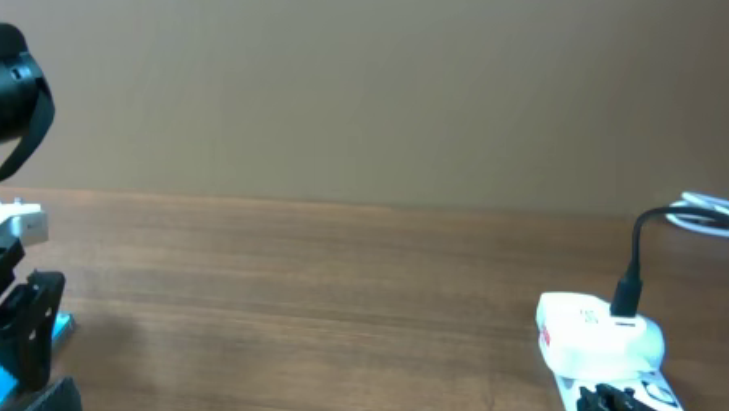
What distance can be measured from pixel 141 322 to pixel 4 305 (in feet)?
0.422

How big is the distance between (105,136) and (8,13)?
0.169 m

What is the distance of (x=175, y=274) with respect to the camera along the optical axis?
1.578ft

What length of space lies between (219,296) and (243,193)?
22.5 centimetres

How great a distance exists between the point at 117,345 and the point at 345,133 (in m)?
0.340

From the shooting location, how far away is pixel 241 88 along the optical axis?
0.600m

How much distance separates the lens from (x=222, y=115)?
2.016 feet

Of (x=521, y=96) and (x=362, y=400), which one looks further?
(x=521, y=96)

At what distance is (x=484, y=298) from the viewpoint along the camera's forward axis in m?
0.465

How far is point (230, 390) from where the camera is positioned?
1.145 ft

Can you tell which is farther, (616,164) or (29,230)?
(616,164)

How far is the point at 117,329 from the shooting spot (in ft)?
1.318

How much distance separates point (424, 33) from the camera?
0.565 metres

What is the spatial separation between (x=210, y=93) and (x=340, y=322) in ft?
1.081

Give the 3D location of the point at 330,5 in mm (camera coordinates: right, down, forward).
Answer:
(-37, -211, 559)

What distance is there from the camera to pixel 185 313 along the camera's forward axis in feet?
1.397

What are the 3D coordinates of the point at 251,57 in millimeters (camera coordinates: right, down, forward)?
(-128, -166, 585)

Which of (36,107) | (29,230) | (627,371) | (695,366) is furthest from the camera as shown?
(695,366)

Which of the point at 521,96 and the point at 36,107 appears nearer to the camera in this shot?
the point at 36,107

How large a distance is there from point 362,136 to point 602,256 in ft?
0.935

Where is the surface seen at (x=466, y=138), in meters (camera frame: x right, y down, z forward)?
(0.115, -0.076, 0.609)

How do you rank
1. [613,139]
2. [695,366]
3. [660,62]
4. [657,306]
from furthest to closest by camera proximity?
[613,139]
[660,62]
[657,306]
[695,366]

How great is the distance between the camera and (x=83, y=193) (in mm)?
647
